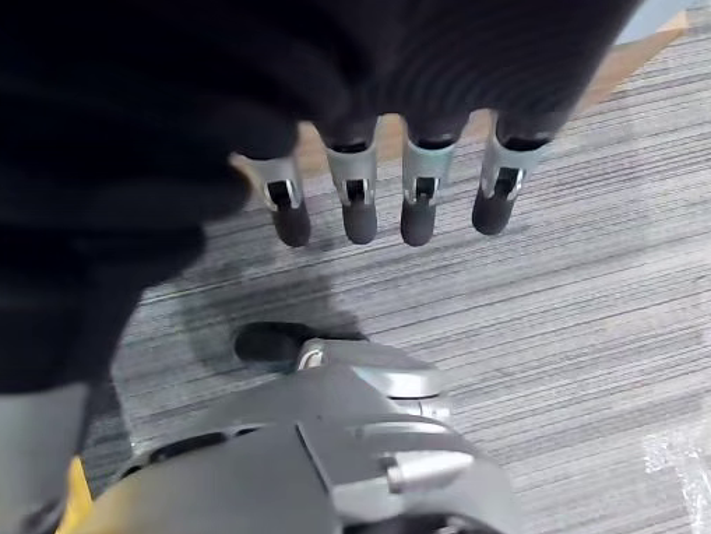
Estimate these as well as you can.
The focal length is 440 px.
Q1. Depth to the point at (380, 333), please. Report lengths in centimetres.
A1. That's 56.0 centimetres.

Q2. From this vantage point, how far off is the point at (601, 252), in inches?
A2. It's about 23.6 inches away.

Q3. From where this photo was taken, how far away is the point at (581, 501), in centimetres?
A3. 57.2 centimetres, roughly.

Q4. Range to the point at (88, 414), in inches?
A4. About 2.9 inches from the camera.

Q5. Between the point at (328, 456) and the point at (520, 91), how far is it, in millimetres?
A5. roughly 104 millimetres

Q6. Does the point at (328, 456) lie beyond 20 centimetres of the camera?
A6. no

